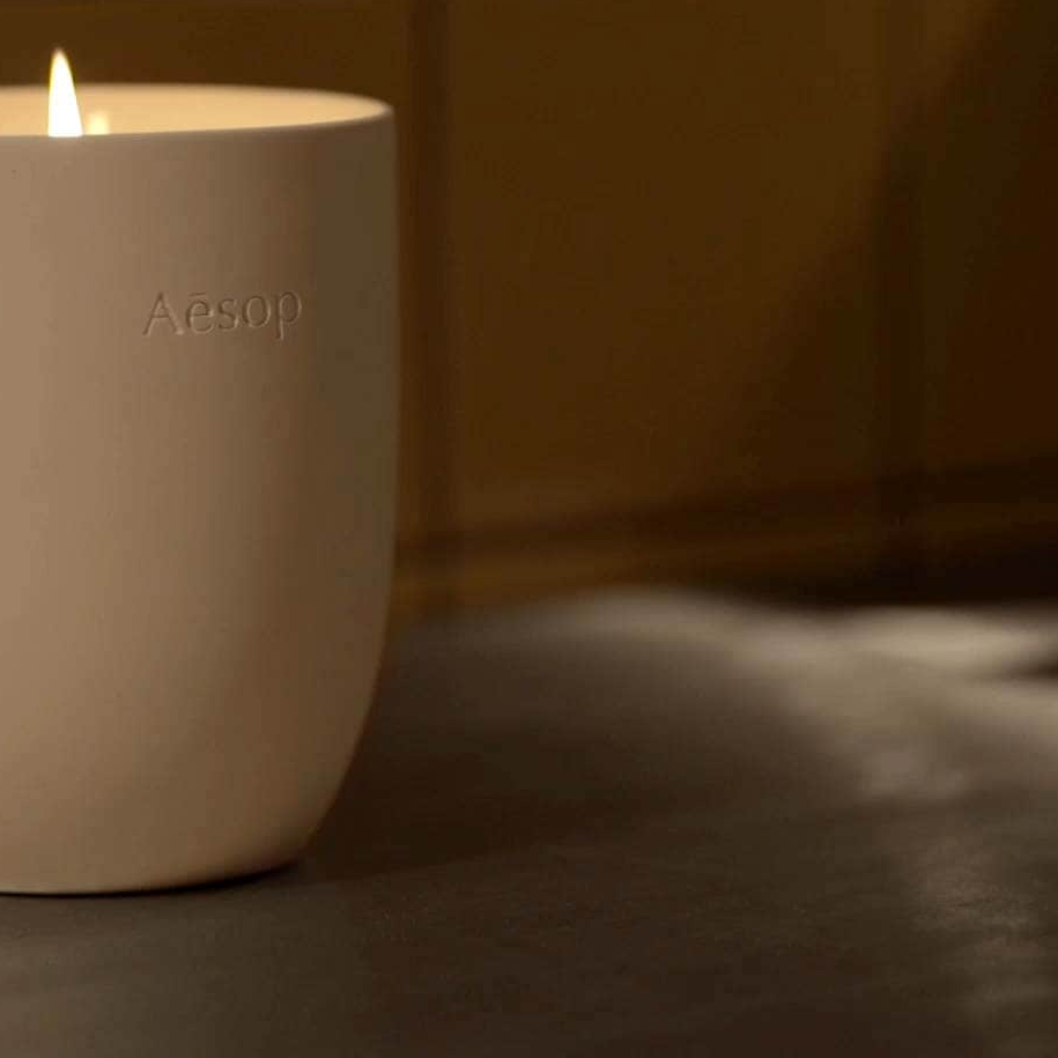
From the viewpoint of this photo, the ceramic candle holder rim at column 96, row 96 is 645 millimetres away.
